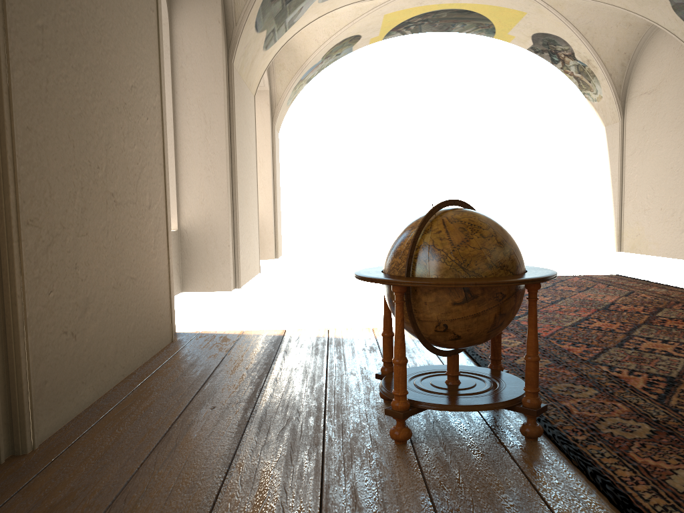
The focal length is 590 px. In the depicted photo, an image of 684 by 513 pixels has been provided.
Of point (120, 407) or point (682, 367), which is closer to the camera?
point (120, 407)

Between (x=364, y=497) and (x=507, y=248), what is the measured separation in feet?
5.43

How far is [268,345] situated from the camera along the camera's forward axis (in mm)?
6267

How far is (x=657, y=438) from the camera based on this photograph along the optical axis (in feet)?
11.3

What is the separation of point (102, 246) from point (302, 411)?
2.05 meters

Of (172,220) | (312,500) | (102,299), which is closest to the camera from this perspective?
(312,500)

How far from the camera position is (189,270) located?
35.5 ft

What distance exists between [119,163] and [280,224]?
15.3m

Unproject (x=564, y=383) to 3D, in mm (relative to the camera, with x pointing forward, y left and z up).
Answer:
(4579, -1722, -892)

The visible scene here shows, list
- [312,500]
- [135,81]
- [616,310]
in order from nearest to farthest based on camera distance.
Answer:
[312,500] → [135,81] → [616,310]

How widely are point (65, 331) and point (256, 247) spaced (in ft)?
32.3

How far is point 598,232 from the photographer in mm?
20640

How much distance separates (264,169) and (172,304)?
1236 centimetres

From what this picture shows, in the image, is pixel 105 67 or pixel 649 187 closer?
pixel 105 67

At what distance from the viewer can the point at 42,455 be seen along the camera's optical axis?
3.43 metres

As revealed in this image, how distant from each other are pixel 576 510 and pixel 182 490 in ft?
6.16

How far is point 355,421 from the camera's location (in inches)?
154

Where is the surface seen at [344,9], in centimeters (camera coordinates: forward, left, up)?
(1626, -6, 712)

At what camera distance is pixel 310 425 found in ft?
12.6

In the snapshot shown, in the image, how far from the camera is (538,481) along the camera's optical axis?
2.97 m

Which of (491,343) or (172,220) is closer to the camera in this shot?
(491,343)

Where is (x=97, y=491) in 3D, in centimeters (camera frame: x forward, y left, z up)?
(296, 122, -112)

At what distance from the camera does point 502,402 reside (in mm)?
3493
